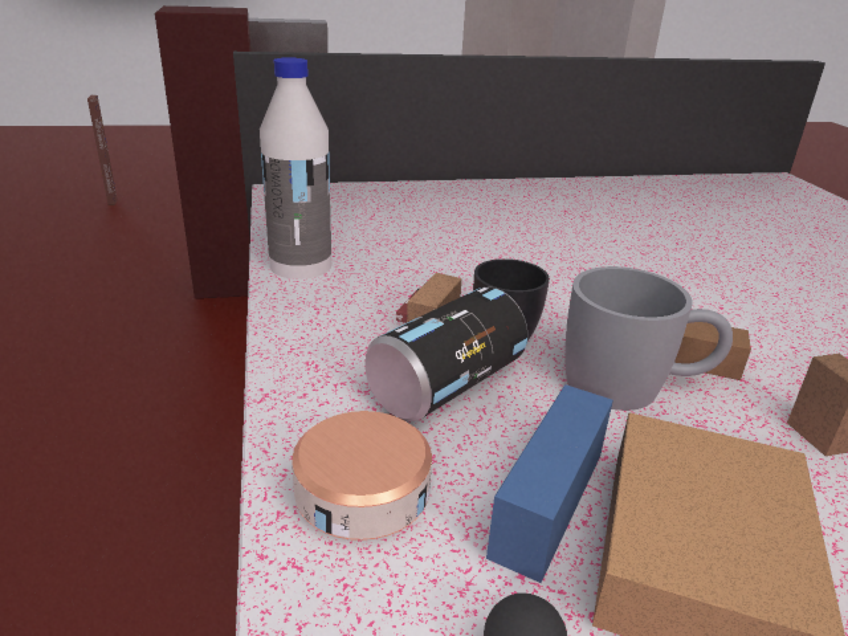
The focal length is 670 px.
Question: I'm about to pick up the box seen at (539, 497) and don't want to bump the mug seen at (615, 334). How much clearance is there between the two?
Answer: approx. 0.051 m

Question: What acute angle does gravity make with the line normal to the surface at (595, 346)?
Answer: approx. 88 deg

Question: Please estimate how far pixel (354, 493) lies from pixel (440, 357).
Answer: approx. 0.125 m

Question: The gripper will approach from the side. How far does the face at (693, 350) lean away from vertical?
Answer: approx. 0 deg

